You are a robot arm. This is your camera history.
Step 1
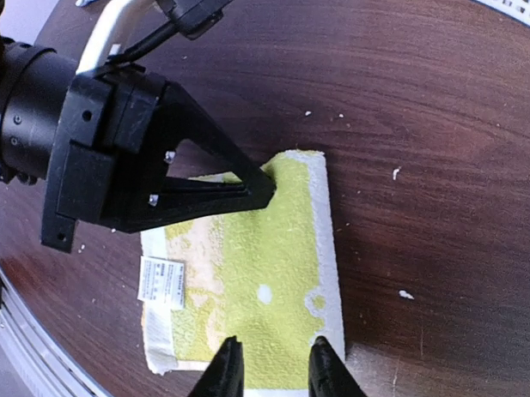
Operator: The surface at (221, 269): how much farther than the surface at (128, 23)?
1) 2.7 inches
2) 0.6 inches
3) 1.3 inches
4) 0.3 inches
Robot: 1
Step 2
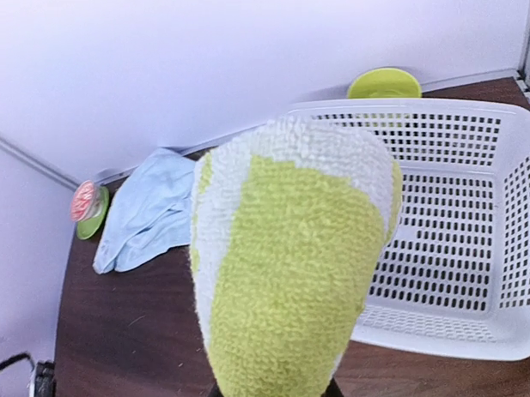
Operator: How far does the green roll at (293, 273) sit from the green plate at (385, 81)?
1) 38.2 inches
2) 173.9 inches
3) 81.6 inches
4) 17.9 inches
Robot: 4
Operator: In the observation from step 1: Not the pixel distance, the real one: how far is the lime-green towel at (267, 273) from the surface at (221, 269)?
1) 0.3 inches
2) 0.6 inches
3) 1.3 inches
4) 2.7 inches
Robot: 3
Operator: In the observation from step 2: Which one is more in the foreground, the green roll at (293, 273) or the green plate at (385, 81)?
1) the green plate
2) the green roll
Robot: 2
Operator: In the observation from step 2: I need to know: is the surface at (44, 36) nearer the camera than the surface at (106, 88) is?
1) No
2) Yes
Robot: 2
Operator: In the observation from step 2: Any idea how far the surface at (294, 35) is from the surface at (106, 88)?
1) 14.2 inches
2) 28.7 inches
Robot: 1
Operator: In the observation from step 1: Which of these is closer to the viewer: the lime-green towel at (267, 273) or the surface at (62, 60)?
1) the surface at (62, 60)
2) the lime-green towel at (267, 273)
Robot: 1
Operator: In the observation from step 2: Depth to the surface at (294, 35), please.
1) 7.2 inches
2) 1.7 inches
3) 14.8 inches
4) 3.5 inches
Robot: 3
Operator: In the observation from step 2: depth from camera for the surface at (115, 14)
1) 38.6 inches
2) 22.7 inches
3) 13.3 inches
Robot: 3
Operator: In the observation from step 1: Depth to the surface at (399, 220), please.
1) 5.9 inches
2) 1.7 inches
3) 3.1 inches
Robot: 1
